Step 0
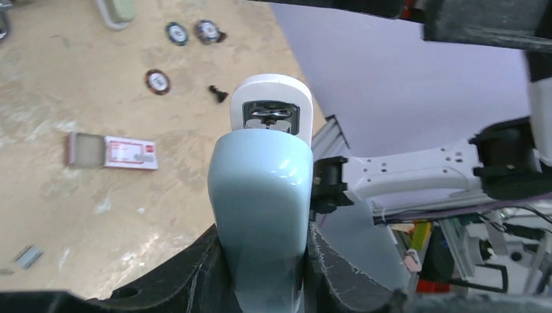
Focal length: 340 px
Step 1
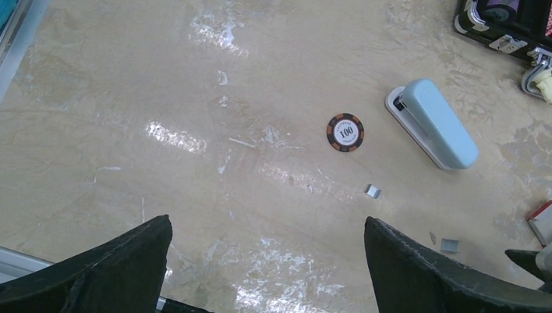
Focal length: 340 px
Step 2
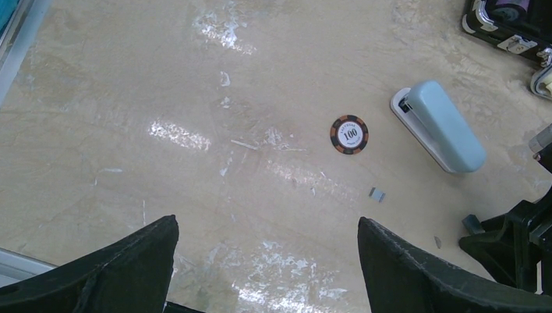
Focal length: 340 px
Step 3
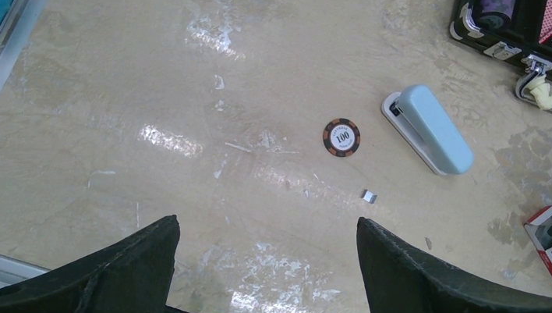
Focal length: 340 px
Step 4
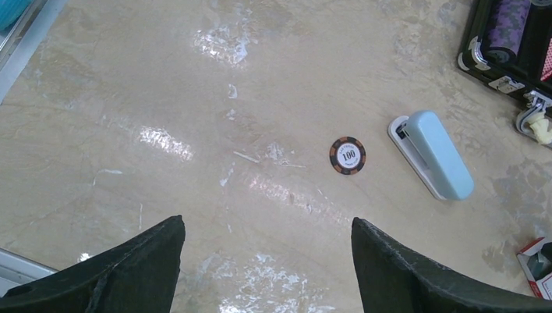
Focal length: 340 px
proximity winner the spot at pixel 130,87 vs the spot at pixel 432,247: The spot at pixel 130,87.
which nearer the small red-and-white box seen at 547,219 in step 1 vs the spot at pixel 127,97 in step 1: The spot at pixel 127,97 in step 1.
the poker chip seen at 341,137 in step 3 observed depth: 34.3 cm.
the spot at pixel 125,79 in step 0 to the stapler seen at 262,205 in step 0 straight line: 44.9 cm.
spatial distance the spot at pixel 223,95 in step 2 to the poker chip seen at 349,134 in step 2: 13.0 cm.
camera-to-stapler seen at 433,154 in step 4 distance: 32.2 cm.
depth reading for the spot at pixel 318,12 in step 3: 35.2 cm.
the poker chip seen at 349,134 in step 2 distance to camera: 33.7 cm.
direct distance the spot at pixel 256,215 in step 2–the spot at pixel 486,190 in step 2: 25.5 cm.
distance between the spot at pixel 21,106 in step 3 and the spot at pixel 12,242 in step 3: 11.7 cm.
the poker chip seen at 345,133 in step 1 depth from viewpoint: 34.2 cm.
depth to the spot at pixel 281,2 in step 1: 34.5 cm.
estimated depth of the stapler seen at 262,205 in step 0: 9.0 cm.
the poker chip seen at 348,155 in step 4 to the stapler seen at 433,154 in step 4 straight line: 8.3 cm.
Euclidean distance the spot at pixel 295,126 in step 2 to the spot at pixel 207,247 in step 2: 14.3 cm.
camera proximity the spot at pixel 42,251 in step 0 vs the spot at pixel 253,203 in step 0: The spot at pixel 253,203 in step 0.
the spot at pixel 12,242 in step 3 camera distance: 28.5 cm.
